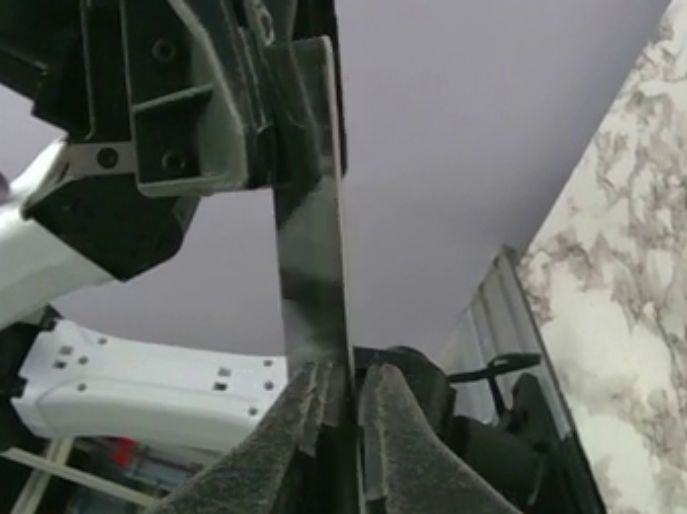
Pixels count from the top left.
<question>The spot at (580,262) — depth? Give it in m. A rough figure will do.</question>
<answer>0.63</answer>
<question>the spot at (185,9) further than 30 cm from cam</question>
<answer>Nope</answer>
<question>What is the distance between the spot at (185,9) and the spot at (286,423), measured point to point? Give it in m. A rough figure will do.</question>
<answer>0.13</answer>
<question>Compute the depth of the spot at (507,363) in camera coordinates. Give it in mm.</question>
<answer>575</answer>
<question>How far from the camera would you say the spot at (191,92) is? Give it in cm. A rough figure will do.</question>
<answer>23</answer>
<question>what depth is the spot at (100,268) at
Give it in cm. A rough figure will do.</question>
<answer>42</answer>
